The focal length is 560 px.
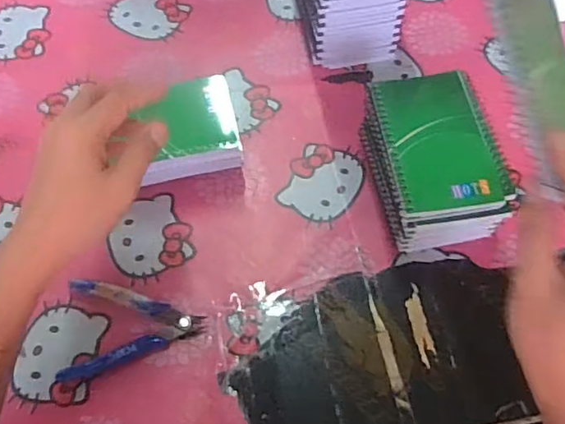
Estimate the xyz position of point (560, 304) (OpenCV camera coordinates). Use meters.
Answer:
(0.149, 0.049, 0.301)

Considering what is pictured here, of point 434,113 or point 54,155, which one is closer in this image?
point 54,155

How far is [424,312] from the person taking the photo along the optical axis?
49.2cm

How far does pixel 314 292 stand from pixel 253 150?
0.160 meters

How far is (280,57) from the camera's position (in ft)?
2.033

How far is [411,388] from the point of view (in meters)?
0.463

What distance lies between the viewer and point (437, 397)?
459 millimetres

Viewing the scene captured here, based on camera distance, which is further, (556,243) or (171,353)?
(171,353)

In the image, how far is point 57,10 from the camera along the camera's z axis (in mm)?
649

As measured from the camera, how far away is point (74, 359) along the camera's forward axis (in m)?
0.471

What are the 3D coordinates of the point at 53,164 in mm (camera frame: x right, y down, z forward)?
(-147, -30, 361)

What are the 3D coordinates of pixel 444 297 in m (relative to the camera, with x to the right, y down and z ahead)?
(0.142, 0.075, 0.495)

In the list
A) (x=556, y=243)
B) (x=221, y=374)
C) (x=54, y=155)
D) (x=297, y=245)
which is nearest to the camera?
(x=556, y=243)

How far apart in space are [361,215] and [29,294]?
0.293m

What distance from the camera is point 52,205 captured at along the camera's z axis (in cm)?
35.9

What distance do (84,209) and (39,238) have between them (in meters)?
0.033

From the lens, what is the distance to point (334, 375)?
0.465 metres

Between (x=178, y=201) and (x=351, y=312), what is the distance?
19.3cm

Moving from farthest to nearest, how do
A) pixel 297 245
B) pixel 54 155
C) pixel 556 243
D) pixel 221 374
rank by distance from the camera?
pixel 297 245, pixel 221 374, pixel 54 155, pixel 556 243

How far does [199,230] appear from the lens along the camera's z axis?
1.721 ft

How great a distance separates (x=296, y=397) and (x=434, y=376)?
0.115 m

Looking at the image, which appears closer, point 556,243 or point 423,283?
point 556,243

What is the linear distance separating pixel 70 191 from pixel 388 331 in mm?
283
